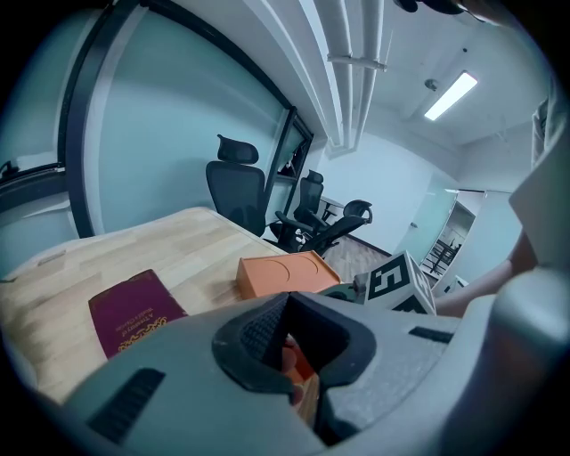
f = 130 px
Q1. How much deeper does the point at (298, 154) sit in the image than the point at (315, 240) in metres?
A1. By about 1.19m.

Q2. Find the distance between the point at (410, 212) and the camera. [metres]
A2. 2.52m from the camera.

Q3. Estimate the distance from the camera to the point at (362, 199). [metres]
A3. It's 2.87m away.

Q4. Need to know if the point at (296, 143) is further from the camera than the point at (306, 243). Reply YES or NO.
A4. YES

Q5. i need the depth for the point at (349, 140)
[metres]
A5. The point at (349, 140) sits about 2.27m away.

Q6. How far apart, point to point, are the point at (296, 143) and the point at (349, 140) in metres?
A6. Straight line: 1.15m.

